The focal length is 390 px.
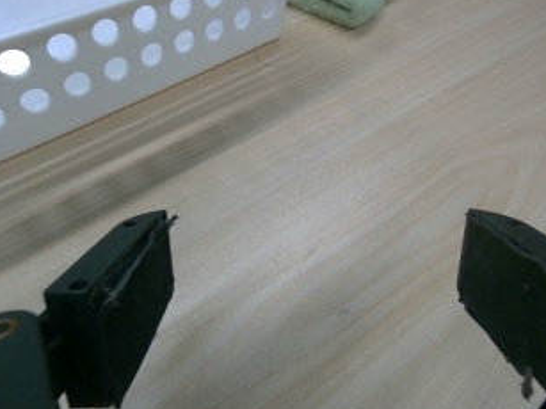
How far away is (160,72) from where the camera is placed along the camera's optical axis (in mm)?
159

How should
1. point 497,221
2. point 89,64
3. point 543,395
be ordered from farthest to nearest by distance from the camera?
point 89,64
point 543,395
point 497,221

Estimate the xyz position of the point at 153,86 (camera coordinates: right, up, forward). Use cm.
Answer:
(-5.0, 5.0, 16.2)

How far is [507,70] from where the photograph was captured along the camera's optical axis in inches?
8.02

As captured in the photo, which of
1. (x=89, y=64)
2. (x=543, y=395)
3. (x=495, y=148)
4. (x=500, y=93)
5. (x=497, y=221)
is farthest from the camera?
(x=500, y=93)

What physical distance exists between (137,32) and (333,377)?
0.133 m

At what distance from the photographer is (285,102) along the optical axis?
0.173 meters

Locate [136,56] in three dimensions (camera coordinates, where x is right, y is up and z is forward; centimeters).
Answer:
(-5.2, 5.6, 14.6)

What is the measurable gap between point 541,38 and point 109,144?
0.815 ft

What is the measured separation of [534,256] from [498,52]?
0.190 m

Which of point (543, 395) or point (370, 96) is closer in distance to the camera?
point (543, 395)

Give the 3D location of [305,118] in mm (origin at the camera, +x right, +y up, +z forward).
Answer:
(14, 38, 169)

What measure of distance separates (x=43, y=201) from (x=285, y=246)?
8.4 centimetres

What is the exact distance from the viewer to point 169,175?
0.145 m

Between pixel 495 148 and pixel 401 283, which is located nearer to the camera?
pixel 401 283

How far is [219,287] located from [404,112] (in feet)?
0.387

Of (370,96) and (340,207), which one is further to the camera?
(370,96)

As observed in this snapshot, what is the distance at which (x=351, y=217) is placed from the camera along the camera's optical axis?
143mm

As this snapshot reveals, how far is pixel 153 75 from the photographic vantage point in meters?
0.158

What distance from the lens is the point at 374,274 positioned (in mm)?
132

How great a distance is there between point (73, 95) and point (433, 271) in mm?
143

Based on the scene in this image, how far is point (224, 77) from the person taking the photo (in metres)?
0.177

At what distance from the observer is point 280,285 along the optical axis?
0.126m
